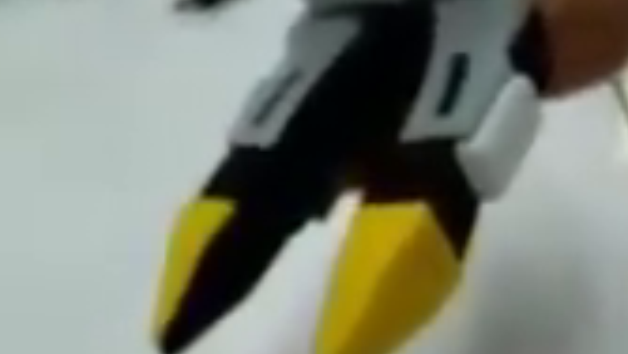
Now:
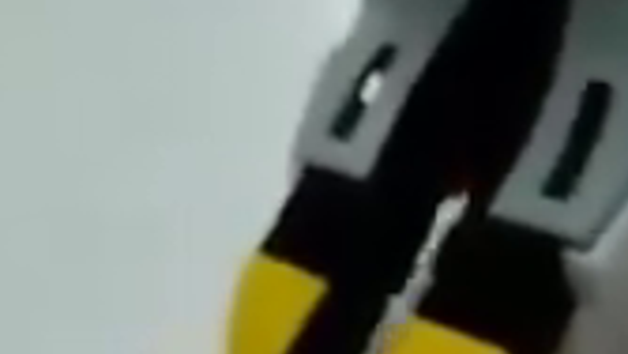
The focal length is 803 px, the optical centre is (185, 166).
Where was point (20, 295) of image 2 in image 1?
[25, 340]
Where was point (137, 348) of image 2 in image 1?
out of view
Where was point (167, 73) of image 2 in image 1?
[134, 174]
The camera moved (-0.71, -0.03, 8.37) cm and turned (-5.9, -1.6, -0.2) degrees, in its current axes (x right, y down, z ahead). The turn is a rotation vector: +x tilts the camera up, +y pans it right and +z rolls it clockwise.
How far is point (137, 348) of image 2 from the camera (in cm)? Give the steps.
In image 1: out of view, so can't triangulate
Depth by eye: about 18.9 cm
